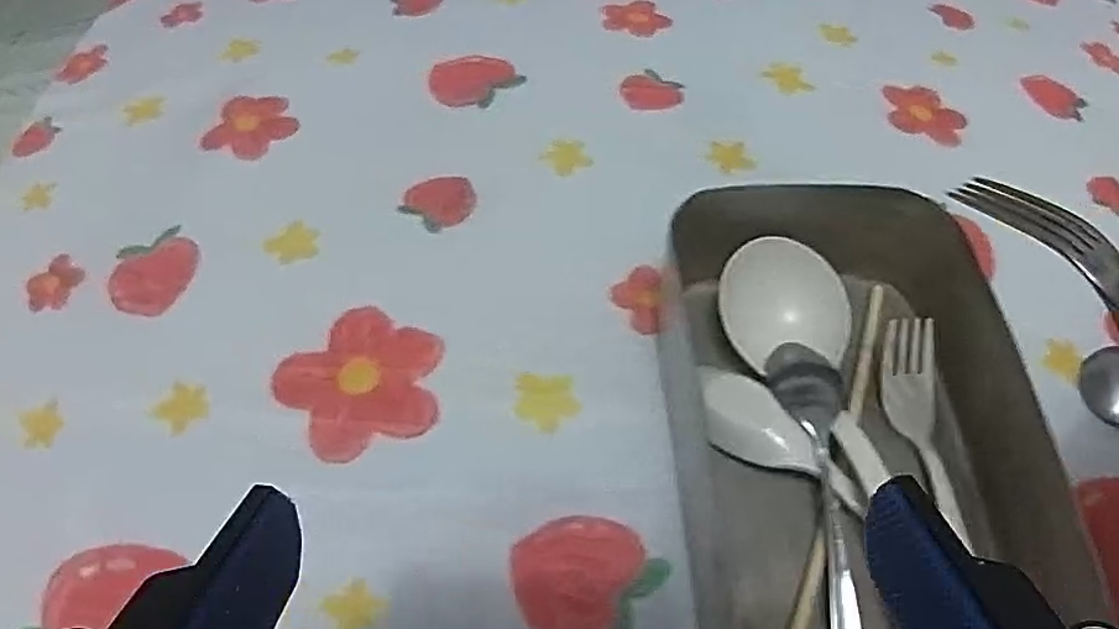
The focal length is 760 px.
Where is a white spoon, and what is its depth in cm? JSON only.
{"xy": [782, 292], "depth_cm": 29.0}
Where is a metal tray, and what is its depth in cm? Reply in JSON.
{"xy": [747, 520], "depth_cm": 25.4}
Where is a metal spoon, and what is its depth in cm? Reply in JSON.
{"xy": [809, 387], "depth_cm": 27.2}
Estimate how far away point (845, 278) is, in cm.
32.1
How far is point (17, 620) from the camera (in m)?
0.209
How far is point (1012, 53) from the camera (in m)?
0.469
